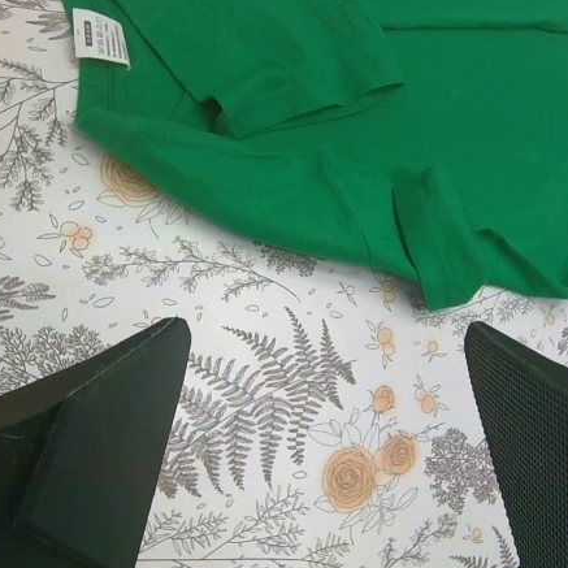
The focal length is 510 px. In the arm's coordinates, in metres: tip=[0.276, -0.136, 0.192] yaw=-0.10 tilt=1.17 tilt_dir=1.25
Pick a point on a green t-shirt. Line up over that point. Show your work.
Green t-shirt: at (446, 122)
Where the gripper would land: (187, 363)
Gap right in the picture ≈ 0.197 m
Gap up in the picture ≈ 0.204 m
Picture right, in the arm's axes = (cos(yaw), sin(yaw)) = (cos(-0.10), sin(-0.10)) = (0.995, -0.100)
Picture up, in the arm's axes = (-sin(yaw), cos(yaw)) = (0.100, 0.995)
Move = gap right × picture right + gap up × picture up = 0.197 × (0.995, -0.100) + 0.204 × (0.100, 0.995) = (0.216, 0.183) m
New position = tip + move = (0.276, -0.136) + (0.216, 0.183) = (0.492, 0.047) m
Length of the move = √(0.216² + 0.183²) = 0.283 m
Lined up before the move (within 0.02 m)? 0.283 ≥ 0.02, so no
